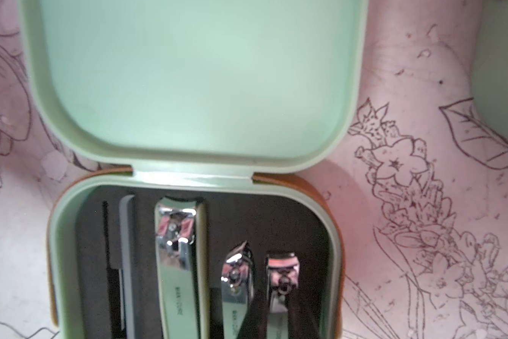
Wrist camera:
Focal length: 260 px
<question>Closer to the TCP: the thin file located at [129, 271] or the slanted clipper located at [234, 283]?</question>
<answer>Closer one's the slanted clipper.</answer>
<question>How much lateral travel brings the tool tip in line with the large clipper located at [179, 291], in metres?</question>
<answer>Roughly 0.038 meters left.</answer>
<question>where's the small clipper located at [283, 267] from the tool tip, lateral vertical and depth
Give it in metres.</question>
<answer>Move the gripper 0.002 meters right, 0.008 meters up and 0.009 meters forward.</answer>
